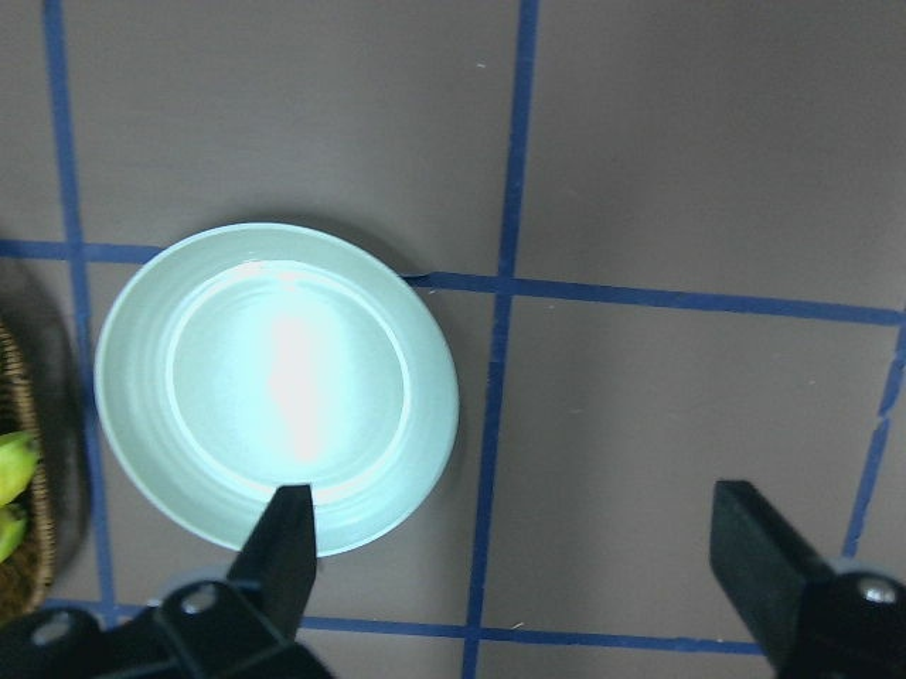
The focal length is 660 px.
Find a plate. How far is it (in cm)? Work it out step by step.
Position in the image: (269, 360)
Edges: (95, 373), (457, 401)
Size in pixels = √((457 − 95)² + (401 − 373)²) = 363 px
True size ≈ 19.7 cm
Depth = focal length × true size ÷ size in pixels = 660 × 19.7 ÷ 363 = 35.8 cm
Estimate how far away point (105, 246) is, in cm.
36.4
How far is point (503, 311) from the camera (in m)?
0.374
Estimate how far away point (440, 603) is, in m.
0.431
